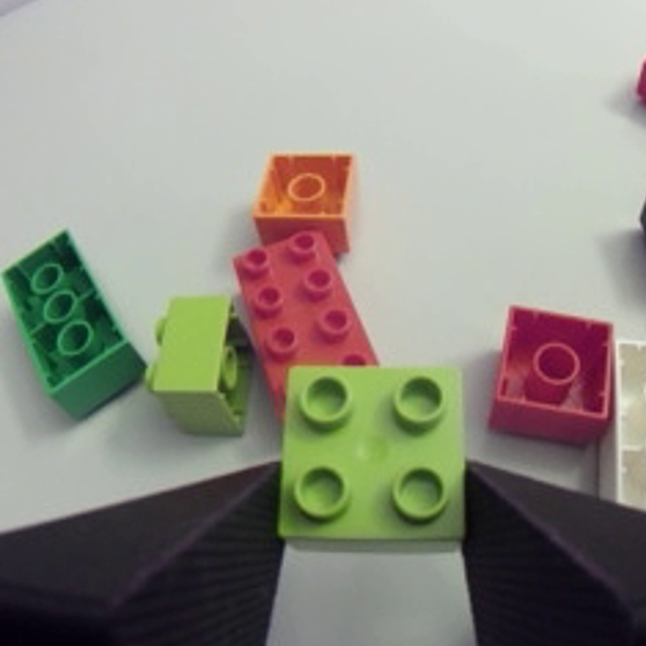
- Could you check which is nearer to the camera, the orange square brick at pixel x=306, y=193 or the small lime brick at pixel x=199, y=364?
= small lime brick
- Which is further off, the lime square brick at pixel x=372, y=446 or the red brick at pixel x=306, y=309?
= red brick
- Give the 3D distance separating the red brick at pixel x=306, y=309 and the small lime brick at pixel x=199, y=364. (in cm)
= 3.8
